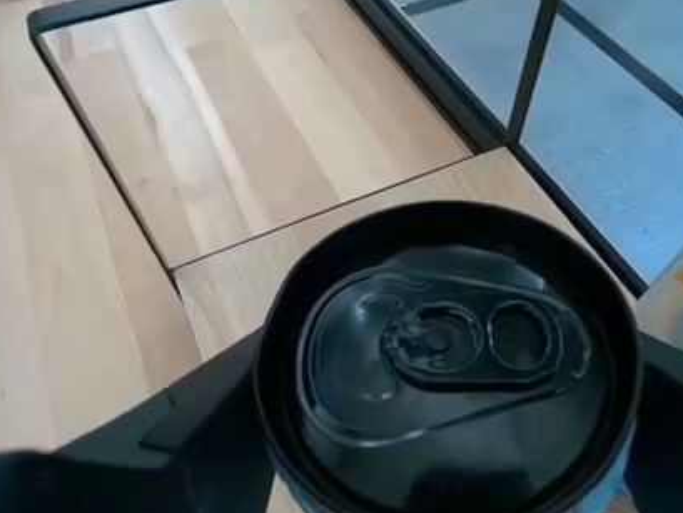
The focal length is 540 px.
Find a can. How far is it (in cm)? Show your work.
Position in the image: (446, 370)
Opposite edges: (254, 381), (640, 381)
Span in pixels = 640 - 254 = 386 px
Physical span ≈ 5.8 cm
Distance = focal length · physical span / span in pixels = 540 · 5.8 / 386 = 8.1 cm
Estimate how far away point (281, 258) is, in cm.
27.2
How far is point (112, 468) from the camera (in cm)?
5.0
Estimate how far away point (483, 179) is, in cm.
30.4
